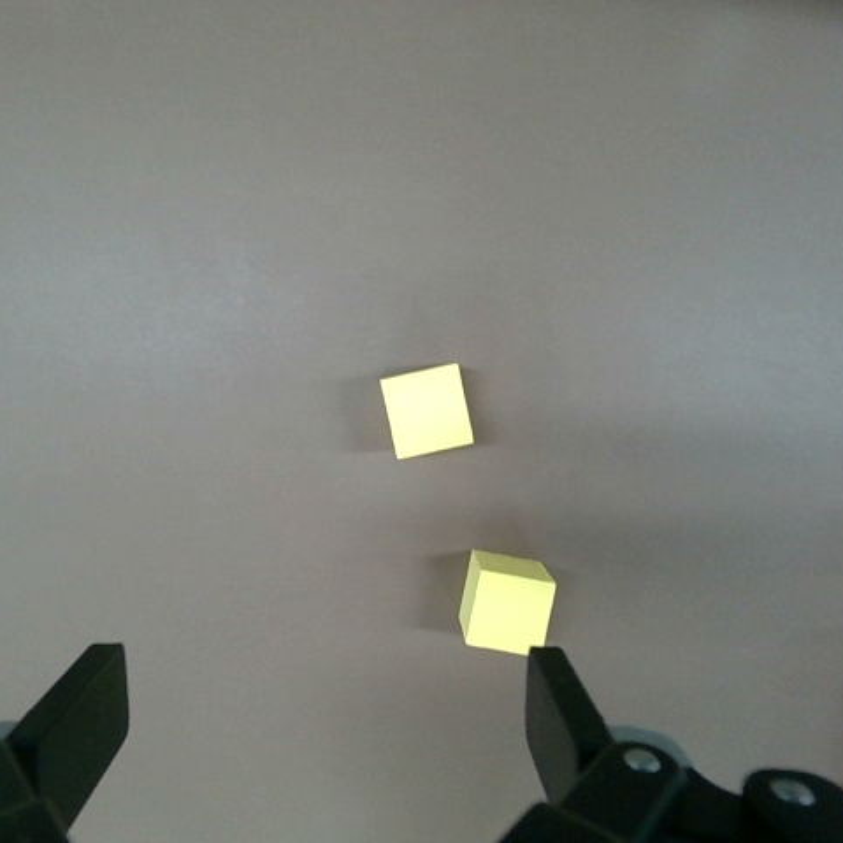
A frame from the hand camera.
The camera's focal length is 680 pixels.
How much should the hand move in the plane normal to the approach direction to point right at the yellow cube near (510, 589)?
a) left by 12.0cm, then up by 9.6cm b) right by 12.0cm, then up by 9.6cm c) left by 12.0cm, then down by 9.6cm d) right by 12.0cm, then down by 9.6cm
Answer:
d
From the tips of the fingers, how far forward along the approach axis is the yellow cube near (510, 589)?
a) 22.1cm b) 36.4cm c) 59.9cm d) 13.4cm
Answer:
b
